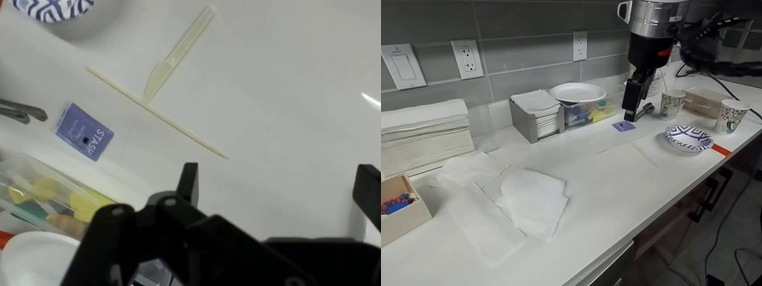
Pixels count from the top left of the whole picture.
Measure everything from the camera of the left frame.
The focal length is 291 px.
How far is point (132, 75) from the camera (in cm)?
37.3
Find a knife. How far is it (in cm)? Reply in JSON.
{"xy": [174, 59], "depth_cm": 35.2}
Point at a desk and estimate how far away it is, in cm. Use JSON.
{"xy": [282, 98], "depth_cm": 34.5}
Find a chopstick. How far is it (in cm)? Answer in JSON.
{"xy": [163, 117], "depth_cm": 39.1}
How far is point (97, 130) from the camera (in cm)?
42.1
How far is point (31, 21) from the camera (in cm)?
37.0
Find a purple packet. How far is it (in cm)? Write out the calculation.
Location: (84, 131)
Edges: (61, 116), (105, 148)
Size in pixels = √((105 - 61)² + (148 - 116)²) = 54 px
Actual size ≈ 7.6 cm
Distance = focal length · actual size / size in pixels = 291 · 7.6 / 54 = 41.0 cm
